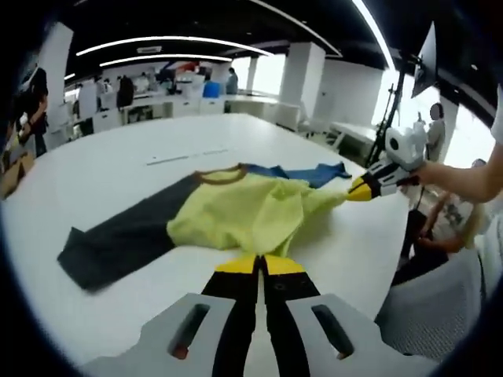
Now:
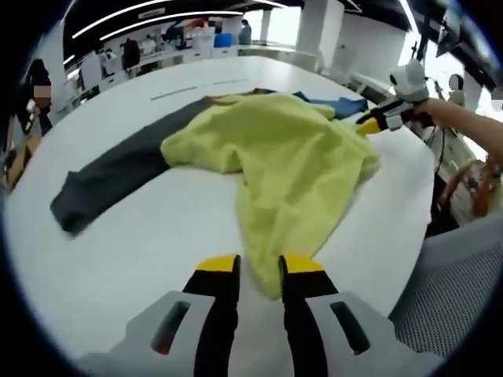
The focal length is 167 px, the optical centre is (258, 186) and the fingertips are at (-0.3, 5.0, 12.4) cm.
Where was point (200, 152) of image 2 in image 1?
[200, 233]
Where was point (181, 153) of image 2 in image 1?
[184, 234]
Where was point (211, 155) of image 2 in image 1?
[208, 234]
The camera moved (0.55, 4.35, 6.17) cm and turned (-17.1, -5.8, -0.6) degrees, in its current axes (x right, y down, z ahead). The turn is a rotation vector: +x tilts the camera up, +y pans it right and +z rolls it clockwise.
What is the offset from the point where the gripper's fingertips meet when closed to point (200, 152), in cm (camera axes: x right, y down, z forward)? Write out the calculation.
In image 1: (200, 233)
Lens distortion: too large to triangulate
Estimated depth ≈ 18.2 cm
Right of the camera ≈ -6.6 cm
Down from the camera ≈ -3.8 cm
Offset = (right, down, depth) - fingertips = (-6.6, -3.8, 18.2) - (-0.3, 5.0, 12.4) = (-6.3, -8.8, 5.8) cm
Would closing now pinch that exact spot? no
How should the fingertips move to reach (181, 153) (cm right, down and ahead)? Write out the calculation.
In image 1: (184, 234)
Lens distortion: too large to triangulate
Estimated depth ≈ 18.2 cm
Right of the camera ≈ -9.2 cm
Down from the camera ≈ -3.9 cm
Offset = (right, down, depth) - fingertips = (-9.2, -3.9, 18.2) - (-0.3, 5.0, 12.4) = (-8.9, -8.9, 5.8) cm
Would closing now pinch that exact spot? no
